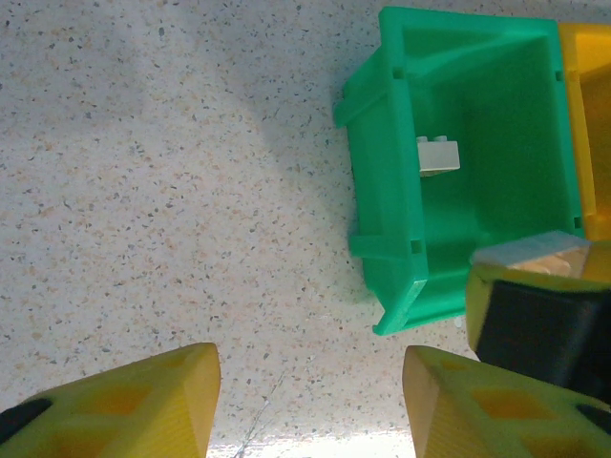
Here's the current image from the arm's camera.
Along the viewing direction, how far away is the spot at (577, 167)?
A: 686 millimetres B: 390 millimetres C: 222 millimetres D: 1207 millimetres
C
Okay, the spot at (110, 400) versus the spot at (563, 115): which one's closer to the camera?
A: the spot at (563, 115) B: the spot at (110, 400)
B
100 millimetres — is the spot at (157, 164) closer than that to the camera?
A: Yes B: No
B
how far is it the spot at (577, 167) to the spot at (156, 374)
A: 122 millimetres B: 253 millimetres
B
please estimate depth for the spot at (29, 135)
A: 499 millimetres B: 208 millimetres C: 322 millimetres
B
